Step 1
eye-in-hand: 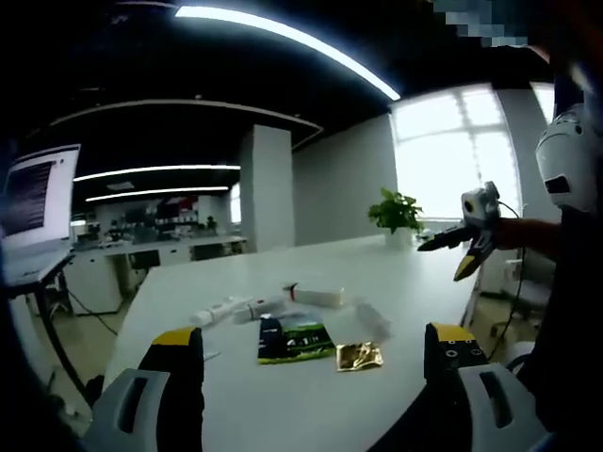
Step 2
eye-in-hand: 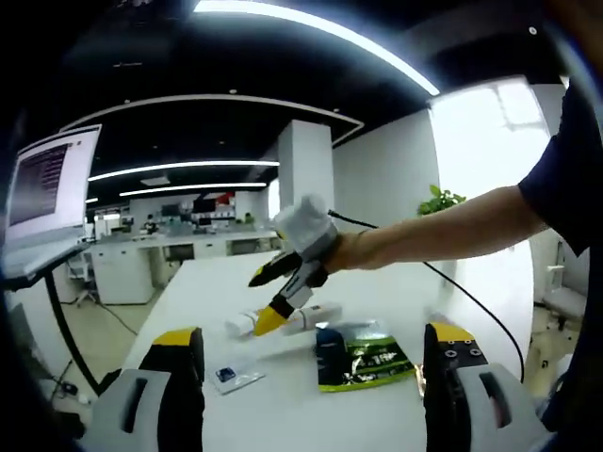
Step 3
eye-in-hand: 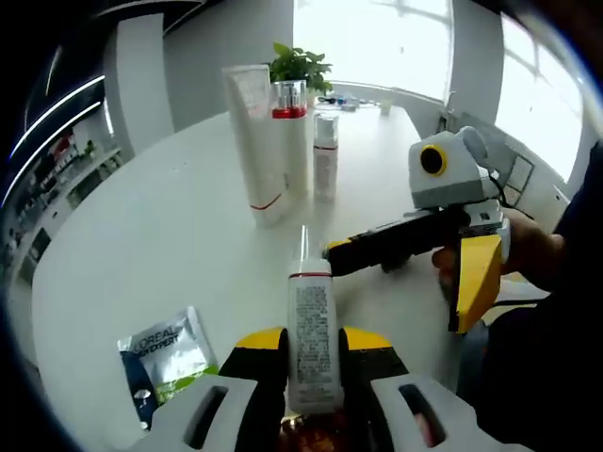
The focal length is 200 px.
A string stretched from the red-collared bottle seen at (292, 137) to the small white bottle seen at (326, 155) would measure 5 cm.
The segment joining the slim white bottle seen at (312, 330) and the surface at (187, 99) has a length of 335 cm.
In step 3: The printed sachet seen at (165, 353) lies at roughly 13 cm from the camera.
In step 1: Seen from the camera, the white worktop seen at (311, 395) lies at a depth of 18 cm.
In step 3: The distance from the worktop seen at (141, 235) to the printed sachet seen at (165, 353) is 21 cm.
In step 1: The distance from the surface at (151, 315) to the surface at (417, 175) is 283 cm.
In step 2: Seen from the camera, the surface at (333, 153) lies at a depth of 410 cm.
